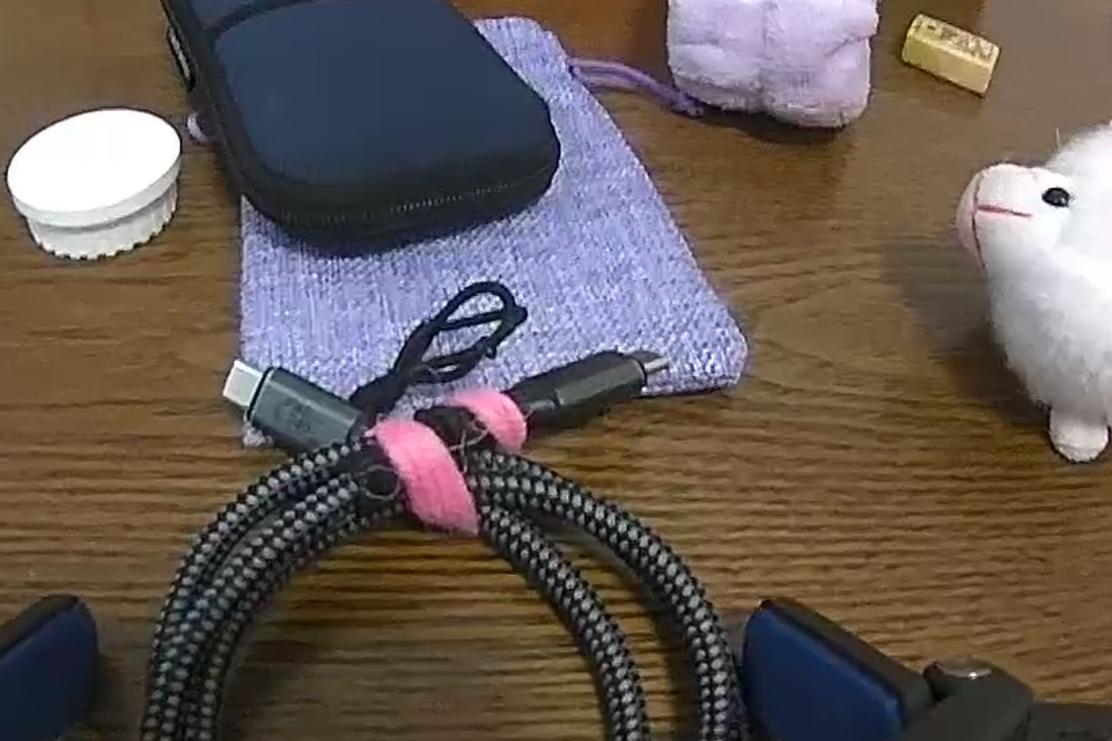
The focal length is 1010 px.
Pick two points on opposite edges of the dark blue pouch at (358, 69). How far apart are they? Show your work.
Physical span ~ 6.9 cm
Opposite edges: (205, 117), (479, 33)
Apparent span = sqrt((479 - 205)**2 + (117 - 33)**2) = 287 px
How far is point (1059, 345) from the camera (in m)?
0.17
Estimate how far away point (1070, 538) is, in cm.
16.7
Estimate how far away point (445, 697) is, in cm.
14.9
